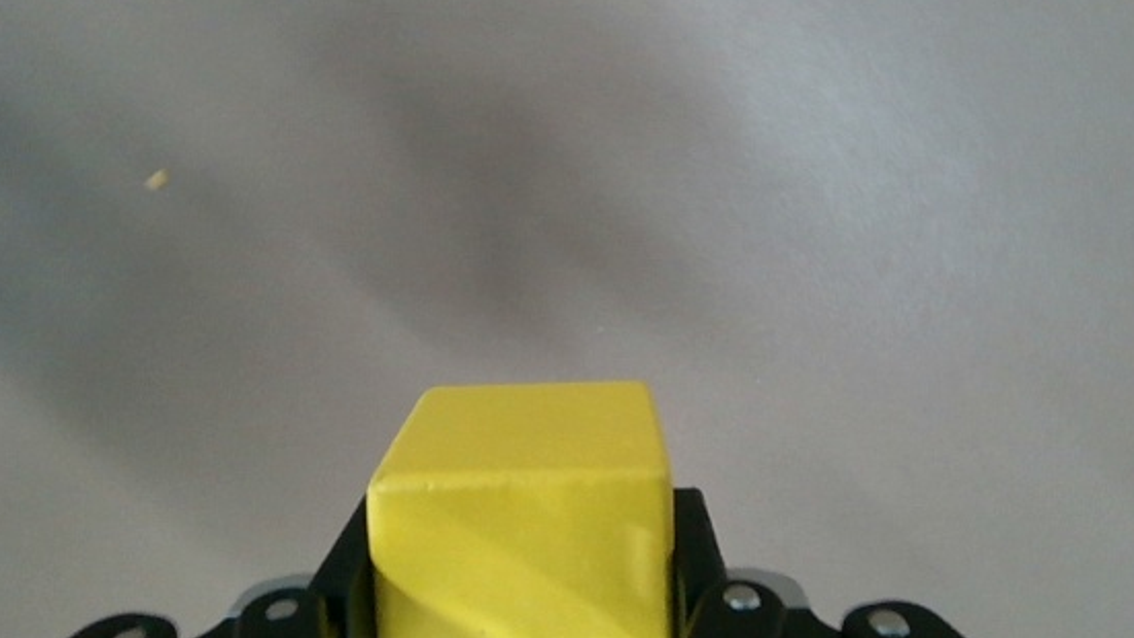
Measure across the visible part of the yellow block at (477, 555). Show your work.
True size ≈ 4.8 cm
Edges: (373, 555), (669, 555)
Size in the image = 669 − 373 = 296 px
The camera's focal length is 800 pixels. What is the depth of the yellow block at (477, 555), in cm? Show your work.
Distance from the camera = focal length × true size ÷ size in the image = 800 × 4.8 ÷ 296 = 13.0 cm
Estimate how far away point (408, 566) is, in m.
0.13
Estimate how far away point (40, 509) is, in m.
0.34
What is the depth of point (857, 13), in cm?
26.3
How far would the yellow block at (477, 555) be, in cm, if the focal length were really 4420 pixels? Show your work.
Distance from the camera = focal length × true size ÷ size in the image = 4420 × 4.8 ÷ 296 = 71.7 cm
